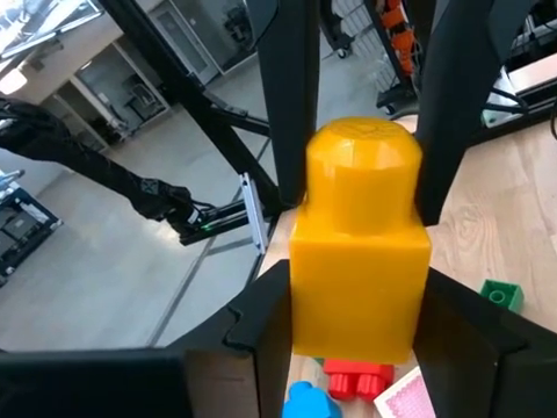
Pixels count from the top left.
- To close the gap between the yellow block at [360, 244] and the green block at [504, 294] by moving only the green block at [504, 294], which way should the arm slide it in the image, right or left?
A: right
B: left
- B
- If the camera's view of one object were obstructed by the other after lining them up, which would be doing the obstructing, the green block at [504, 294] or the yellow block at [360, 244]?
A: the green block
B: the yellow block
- B
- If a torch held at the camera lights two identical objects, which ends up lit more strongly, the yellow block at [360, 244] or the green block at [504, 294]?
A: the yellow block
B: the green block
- A
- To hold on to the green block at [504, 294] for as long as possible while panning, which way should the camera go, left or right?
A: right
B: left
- A
